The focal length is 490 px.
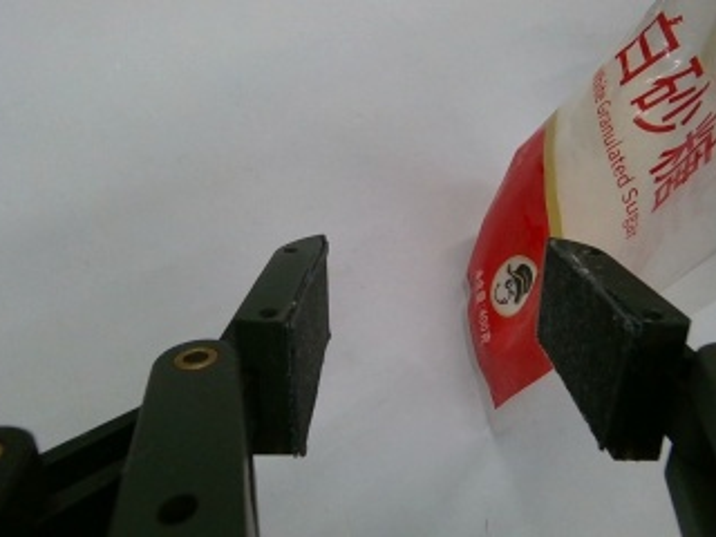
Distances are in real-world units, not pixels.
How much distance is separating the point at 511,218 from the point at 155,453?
0.543 feet

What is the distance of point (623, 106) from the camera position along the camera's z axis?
0.156 metres

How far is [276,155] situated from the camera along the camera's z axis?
0.231m

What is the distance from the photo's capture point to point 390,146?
0.823 feet

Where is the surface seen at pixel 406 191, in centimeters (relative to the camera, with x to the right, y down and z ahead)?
(2.4, -3.8, 23.9)

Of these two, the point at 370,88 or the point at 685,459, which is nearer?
the point at 685,459

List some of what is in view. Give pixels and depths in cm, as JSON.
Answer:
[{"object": "red-and-white sugar pouch", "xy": [638, 168], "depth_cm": 14.3}]

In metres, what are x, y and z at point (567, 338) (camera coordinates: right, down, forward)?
(0.041, 0.014, 0.093)

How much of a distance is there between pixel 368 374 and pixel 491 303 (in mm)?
56

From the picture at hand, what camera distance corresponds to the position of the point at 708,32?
0.133 metres

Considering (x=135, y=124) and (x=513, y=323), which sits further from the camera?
(x=135, y=124)

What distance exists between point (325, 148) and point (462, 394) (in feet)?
0.436

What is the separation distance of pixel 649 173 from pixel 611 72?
49mm

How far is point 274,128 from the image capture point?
24.0 centimetres

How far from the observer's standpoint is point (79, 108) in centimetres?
22.1

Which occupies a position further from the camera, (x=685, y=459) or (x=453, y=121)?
(x=453, y=121)

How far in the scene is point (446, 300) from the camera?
0.211 meters

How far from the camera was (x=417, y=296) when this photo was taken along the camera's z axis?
0.684 ft
